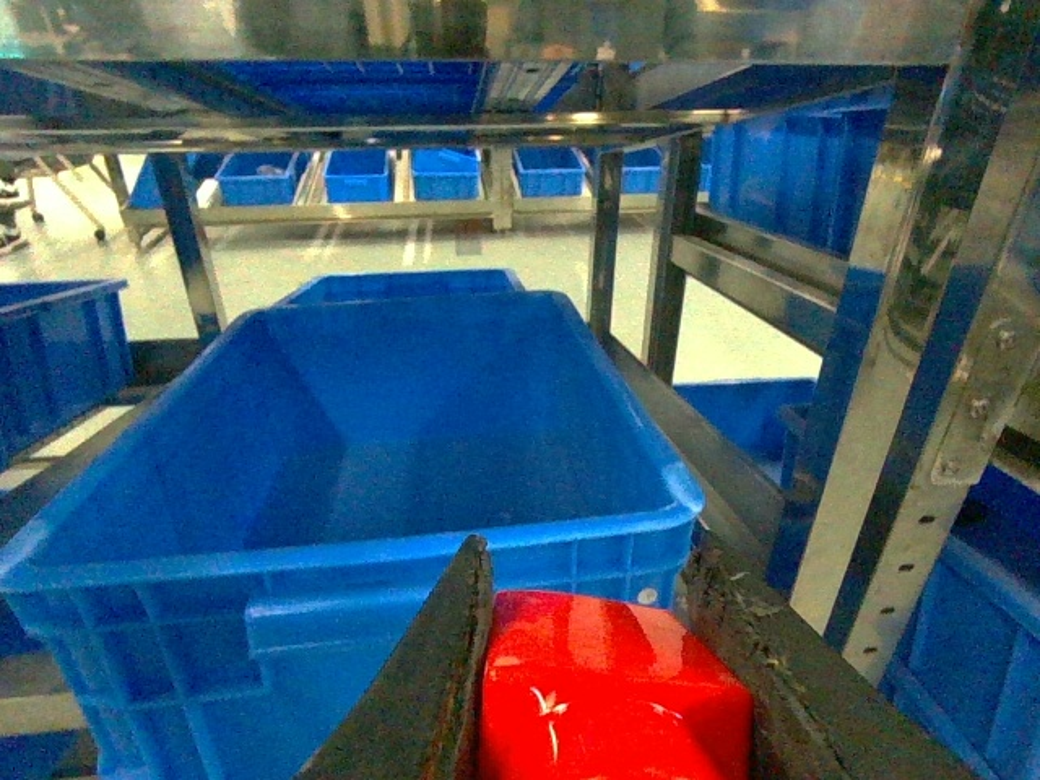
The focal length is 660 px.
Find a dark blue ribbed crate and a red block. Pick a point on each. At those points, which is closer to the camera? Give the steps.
Dark blue ribbed crate: at (374, 488), depth ≈ 66.4 cm
Red block: at (608, 693), depth ≈ 7.1 cm
Comparison: 7.1 < 66.4
Closer: red block
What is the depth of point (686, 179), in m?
1.022
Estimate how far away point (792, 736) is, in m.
0.066
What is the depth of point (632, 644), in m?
0.081
